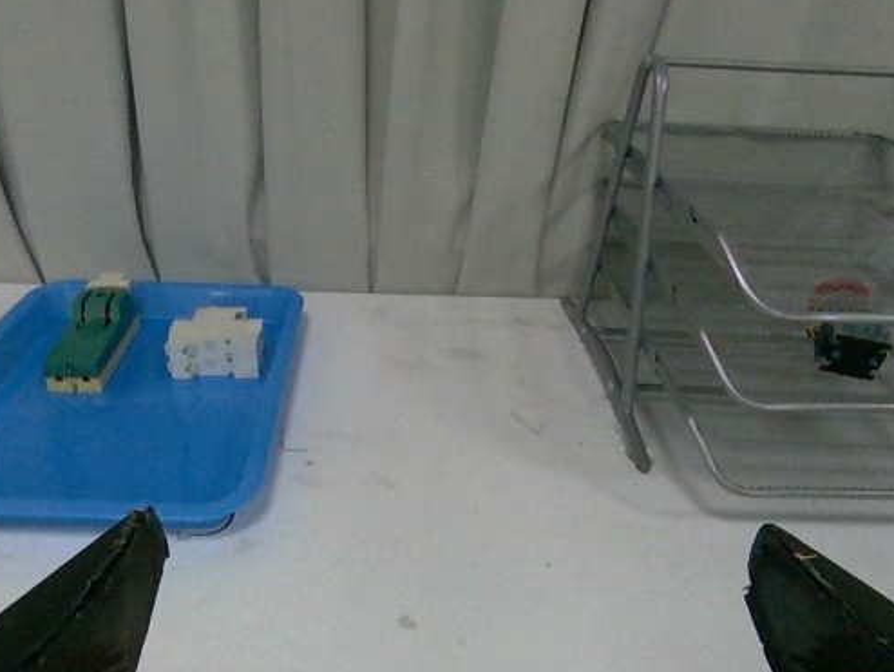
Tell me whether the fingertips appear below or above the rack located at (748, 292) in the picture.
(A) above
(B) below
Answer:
B
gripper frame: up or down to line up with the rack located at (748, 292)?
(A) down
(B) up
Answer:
A
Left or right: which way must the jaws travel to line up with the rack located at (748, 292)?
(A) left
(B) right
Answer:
B
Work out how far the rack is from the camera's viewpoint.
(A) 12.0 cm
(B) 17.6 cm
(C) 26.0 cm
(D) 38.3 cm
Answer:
D
